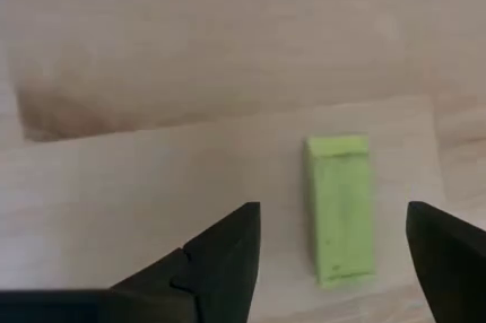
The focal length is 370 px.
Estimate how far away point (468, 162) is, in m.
0.141
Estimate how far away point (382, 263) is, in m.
0.132
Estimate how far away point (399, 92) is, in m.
0.133
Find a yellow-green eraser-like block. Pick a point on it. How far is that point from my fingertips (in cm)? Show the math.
Where the fingertips would meet: at (333, 215), depth ~ 10.9 cm
Yellow-green eraser-like block: at (337, 154), depth ~ 12.7 cm
Forward = object depth - fingertip depth = 12.7 - 10.9 = 1.8 cm
Right of the fingertips ~ 0.3 cm
Down from the fingertips ~ -1.8 cm
Distance = sqrt(forward**2 + right**2 + down**2) = sqrt(1.8**2 + 0.3**2 + (-1.8)**2) = 2.6 cm
